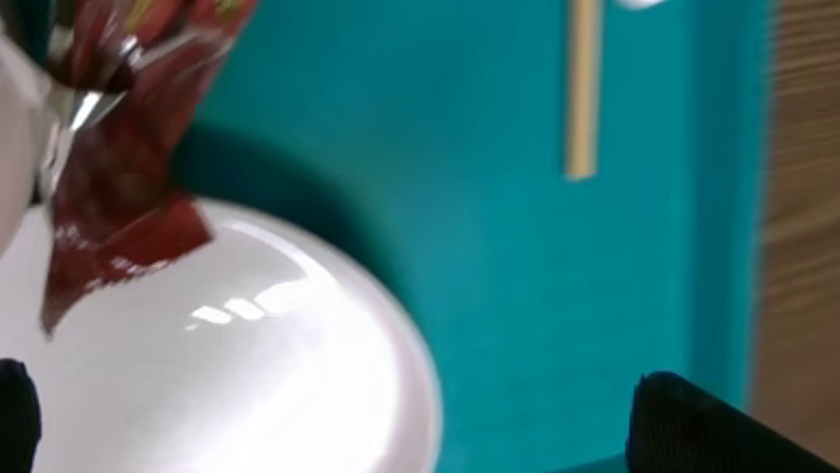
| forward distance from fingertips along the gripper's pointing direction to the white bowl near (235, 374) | 0.110 m. |
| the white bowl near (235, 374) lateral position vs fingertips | Left by 0.034 m. |
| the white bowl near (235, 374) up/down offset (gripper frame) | Down by 0.101 m. |
